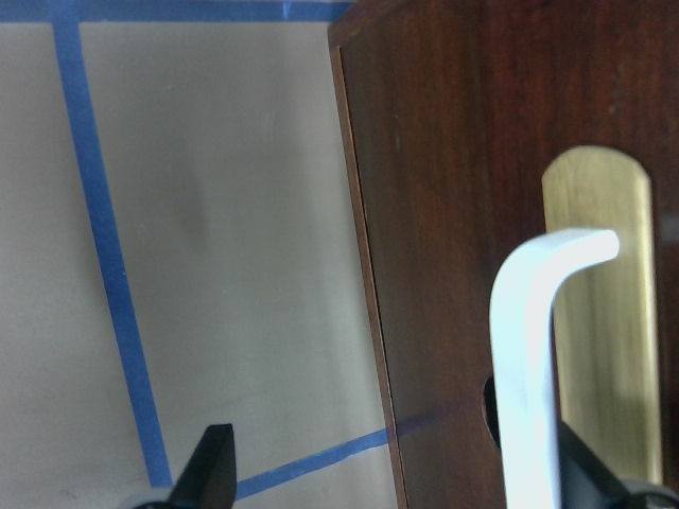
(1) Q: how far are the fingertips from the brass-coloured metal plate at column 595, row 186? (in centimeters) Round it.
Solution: 10 cm
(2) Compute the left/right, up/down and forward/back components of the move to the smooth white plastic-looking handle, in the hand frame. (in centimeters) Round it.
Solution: right 3 cm, then up 6 cm, then back 4 cm
